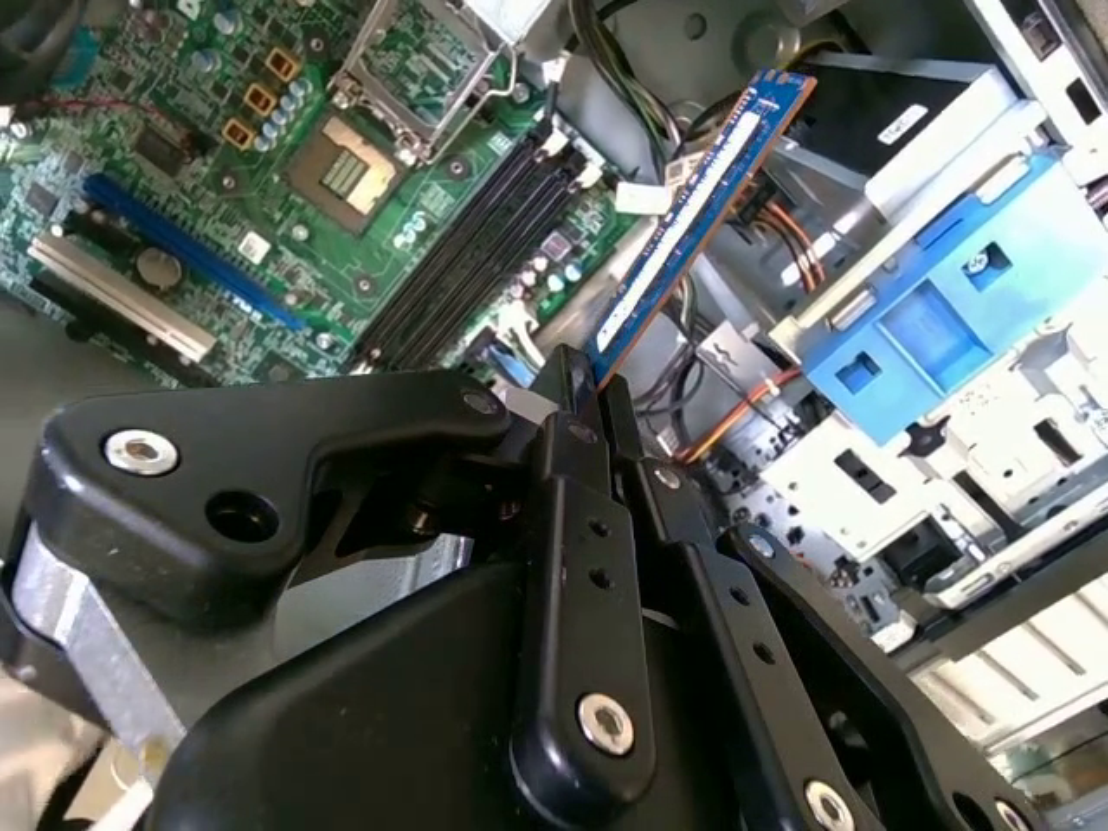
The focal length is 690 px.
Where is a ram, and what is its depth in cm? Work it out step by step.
Position in the image: (693, 219)
Edge pixels: (591, 362), (788, 75)
Size in pixels = √((788 - 591)² + (362 - 75)²) = 348 px
Physical size ≈ 7.1 cm
Distance from the camera = focal length · physical size / size in pixels = 690 · 7.1 / 348 = 14.1 cm
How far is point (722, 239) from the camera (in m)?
0.341
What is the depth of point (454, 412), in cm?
10.7
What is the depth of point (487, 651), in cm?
7.3
